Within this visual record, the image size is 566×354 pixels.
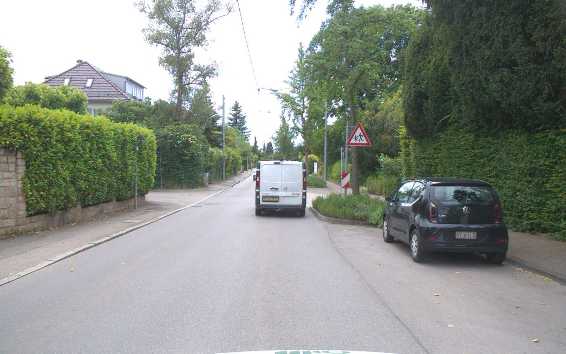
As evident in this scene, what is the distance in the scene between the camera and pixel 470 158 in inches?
577

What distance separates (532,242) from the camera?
9.90 m

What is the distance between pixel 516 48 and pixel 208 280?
7.89m

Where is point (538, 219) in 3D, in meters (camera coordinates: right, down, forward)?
(5.75, 0.98, 10.93)

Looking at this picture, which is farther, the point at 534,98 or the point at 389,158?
the point at 389,158

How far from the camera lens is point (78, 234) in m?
11.8

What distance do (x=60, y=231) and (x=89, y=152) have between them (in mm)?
2844

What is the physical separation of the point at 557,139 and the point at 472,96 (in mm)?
2636

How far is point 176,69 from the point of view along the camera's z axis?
127 ft

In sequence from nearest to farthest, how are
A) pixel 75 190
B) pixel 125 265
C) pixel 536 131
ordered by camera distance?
pixel 125 265, pixel 536 131, pixel 75 190

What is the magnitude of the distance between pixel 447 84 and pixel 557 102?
613 cm

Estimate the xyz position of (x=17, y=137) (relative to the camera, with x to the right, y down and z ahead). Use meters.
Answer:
(-6.11, -0.80, 10.77)

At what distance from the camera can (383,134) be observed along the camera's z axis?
3807 centimetres

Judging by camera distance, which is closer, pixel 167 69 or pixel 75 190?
pixel 75 190

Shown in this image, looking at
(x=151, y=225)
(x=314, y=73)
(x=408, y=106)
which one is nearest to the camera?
(x=151, y=225)

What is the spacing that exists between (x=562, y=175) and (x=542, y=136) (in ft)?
3.73

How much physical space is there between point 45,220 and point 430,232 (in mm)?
9593

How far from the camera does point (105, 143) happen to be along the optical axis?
1543 centimetres

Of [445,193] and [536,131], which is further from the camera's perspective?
[536,131]

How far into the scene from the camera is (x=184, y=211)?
20.0 meters

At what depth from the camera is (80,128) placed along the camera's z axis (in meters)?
13.4

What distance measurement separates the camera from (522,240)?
1029cm

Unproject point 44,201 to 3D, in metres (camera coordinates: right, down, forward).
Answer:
(-6.06, 0.65, 11.88)
